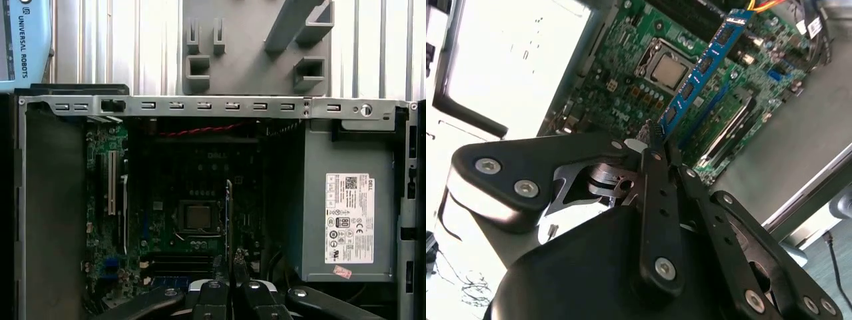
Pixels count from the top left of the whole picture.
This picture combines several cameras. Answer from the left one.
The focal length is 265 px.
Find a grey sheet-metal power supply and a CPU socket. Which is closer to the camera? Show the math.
Grey sheet-metal power supply: pixel (346, 201), depth ~ 22.5 cm
CPU socket: pixel (197, 218), depth ~ 36.1 cm
Depths: 22.5 < 36.1
Answer: grey sheet-metal power supply
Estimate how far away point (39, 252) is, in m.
0.27
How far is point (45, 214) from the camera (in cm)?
28.0
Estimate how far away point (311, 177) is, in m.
0.23
